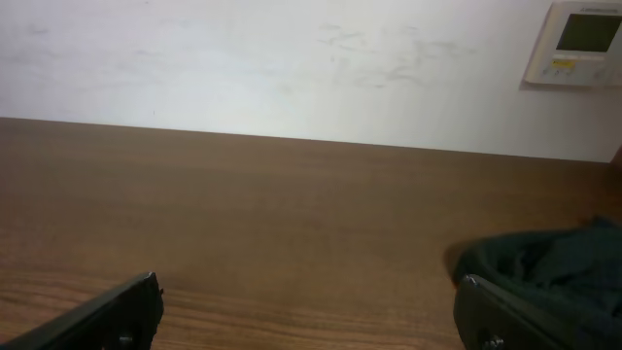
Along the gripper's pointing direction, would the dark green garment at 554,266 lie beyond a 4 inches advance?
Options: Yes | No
Yes
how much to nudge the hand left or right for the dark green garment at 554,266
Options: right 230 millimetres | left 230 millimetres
right 230 millimetres
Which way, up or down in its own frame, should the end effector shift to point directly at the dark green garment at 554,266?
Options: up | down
down
